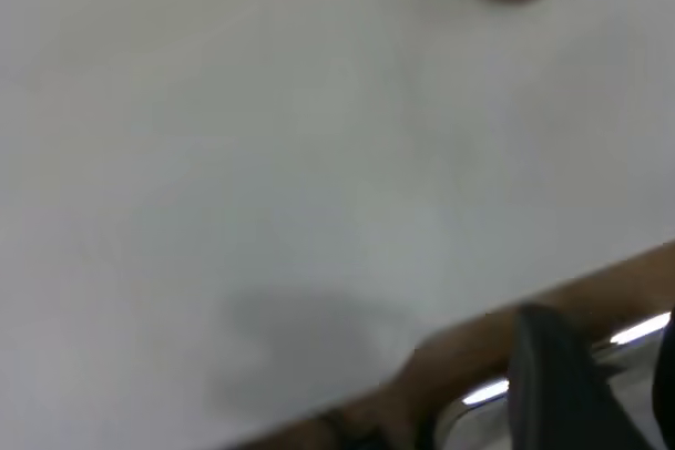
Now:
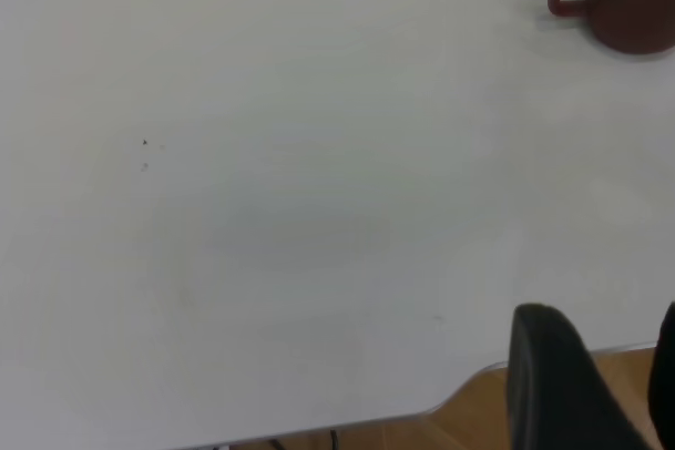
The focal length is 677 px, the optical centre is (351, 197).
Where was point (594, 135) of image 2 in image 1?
[491, 99]
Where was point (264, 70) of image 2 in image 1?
[163, 104]
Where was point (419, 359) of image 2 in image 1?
[376, 352]
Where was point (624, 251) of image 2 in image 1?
[531, 209]
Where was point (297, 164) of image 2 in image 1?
[225, 198]
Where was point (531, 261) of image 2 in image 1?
[453, 239]
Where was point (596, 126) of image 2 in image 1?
[491, 88]
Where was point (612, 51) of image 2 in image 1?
out of view
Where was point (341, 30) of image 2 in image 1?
[227, 38]
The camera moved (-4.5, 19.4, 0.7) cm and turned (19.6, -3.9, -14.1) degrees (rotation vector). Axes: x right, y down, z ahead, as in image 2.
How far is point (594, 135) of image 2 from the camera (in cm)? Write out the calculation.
In image 1: (491, 99)
Lens distortion: small
Corrected for the turn = (491, 99) rotated by (-19.6, 3.9, 14.1) degrees = (534, 376)
Disparity in y = 376 − 135 = 241 px
Pixels from centre = 376 − 197 = 179 px
Depth = (focal length × move down − pixels from centre × move ahead) ÷ disparity = (677 × 19.4 − 179 × 0.7) ÷ 241 = (13133.8 − 125.3) ÷ 241 = 13008.5 ÷ 241 = 54.0 cm
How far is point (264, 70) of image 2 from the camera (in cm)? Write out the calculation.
In image 1: (163, 104)
Lens distortion: small
Corrected for the turn = (163, 104) rotated by (-19.6, 3.9, 14.1) degrees = (211, 298)
Disparity in y = 298 − 70 = 228 px
Pixels from centre = 298 − 197 = 101 px
Depth = (focal length × move down − pixels from centre × move ahead) ÷ disparity = (677 × 19.4 − 101 × 0.7) ÷ 228 = (13133.8 − 70.7) ÷ 228 = 13063.1 ÷ 228 = 57.3 cm
